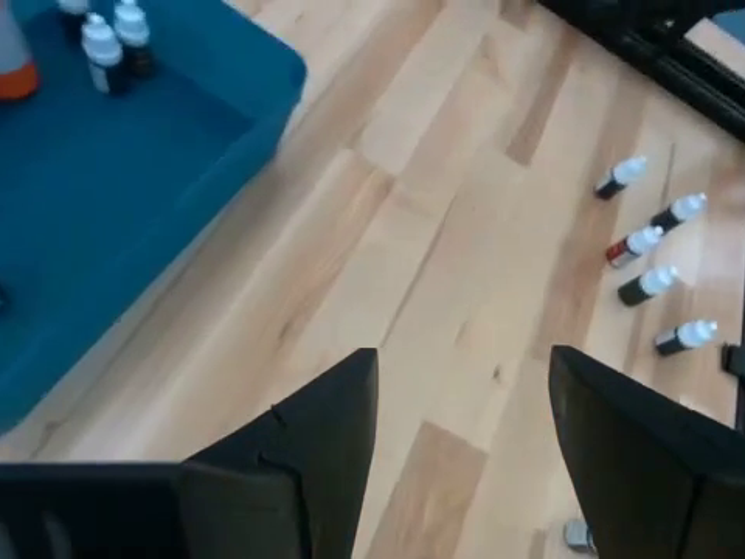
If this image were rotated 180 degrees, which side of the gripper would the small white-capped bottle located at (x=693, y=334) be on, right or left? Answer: left
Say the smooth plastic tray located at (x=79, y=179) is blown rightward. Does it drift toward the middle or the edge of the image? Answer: the middle
